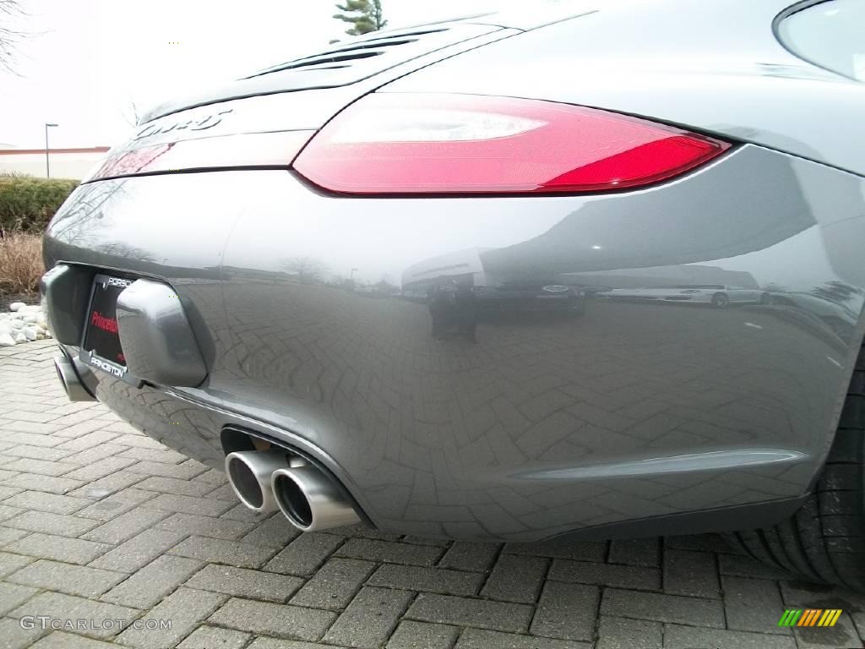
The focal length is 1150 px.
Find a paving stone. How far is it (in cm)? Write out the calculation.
Position in the image: (274, 619)
Edge pixels: (211, 615), (329, 624)
Size in pixels = √((329 - 211)² + (624 - 615)²) = 118 px
Physical size ≈ 17.9 cm
Distance from the camera = focal length × physical size / size in pixels = 1150 × 17.9 / 118 = 174.4 cm
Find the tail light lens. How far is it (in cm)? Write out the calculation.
Position in the image: (494, 149)
Edge pixels: (303, 149), (726, 149)
Size in pixels = 726 - 303 = 423 px
Physical size ≈ 53.2 cm
Distance from the camera = focal length × physical size / size in pixels = 1150 × 53.2 / 423 = 144.6 cm
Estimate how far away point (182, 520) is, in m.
2.10
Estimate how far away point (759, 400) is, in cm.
143.9
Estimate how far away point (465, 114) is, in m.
1.47
